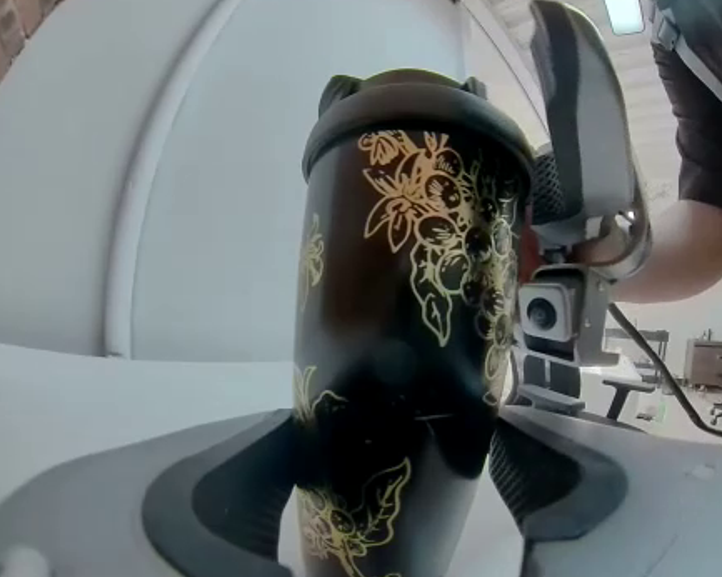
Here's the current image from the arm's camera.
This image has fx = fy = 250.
**Question:** What's nearer the camera in this picture, the spot at column 280, row 366 or the spot at column 409, row 132? Answer in a sentence.
**Answer:** I'd say the spot at column 409, row 132.

**Question:** The cup at column 411, row 287 is how far from the camera? Answer in a sentence.
**Answer:** I'd estimate 7.2cm.

**Question:** Give me the range from the camera to the spot at column 230, row 97. Answer in a sentence.
**Answer:** Its depth is about 42.2cm.

